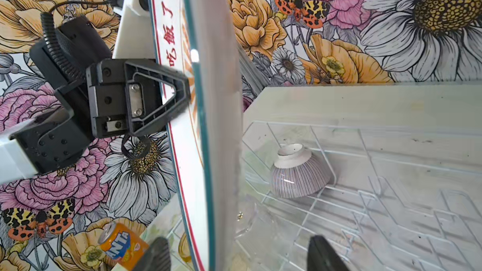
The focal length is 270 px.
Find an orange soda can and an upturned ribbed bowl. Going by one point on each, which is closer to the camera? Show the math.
Orange soda can: pixel (121, 244), depth ≈ 61.3 cm
Upturned ribbed bowl: pixel (299, 176), depth ≈ 44.3 cm
Depths: 44.3 < 61.3
Closer: upturned ribbed bowl
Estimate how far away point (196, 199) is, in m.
0.181
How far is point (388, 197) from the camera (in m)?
0.393
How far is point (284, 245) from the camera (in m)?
0.444
